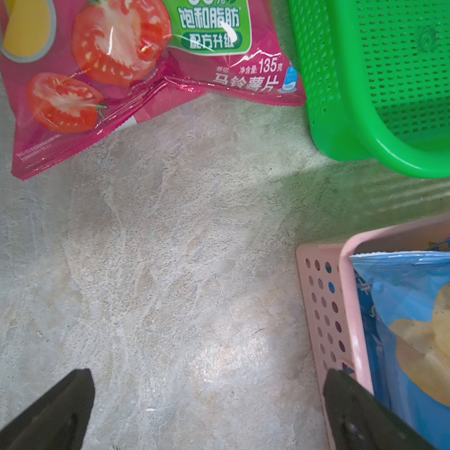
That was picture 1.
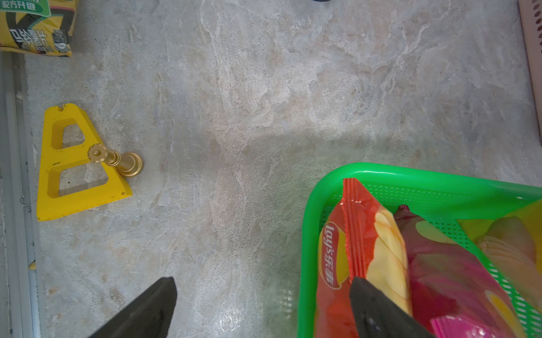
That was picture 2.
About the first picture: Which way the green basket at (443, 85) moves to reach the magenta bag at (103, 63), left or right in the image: left.
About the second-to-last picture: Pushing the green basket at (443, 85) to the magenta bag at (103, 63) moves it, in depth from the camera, closer
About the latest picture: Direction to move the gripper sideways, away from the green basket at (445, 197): left.
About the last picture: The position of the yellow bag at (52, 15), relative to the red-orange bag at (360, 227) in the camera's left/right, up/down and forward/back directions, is 28.6 cm to the left, 19.2 cm up and 9.0 cm forward.
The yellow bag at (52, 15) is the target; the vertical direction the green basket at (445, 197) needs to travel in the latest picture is up.
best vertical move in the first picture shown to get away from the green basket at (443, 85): down
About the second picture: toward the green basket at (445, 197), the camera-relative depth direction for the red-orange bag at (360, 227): farther
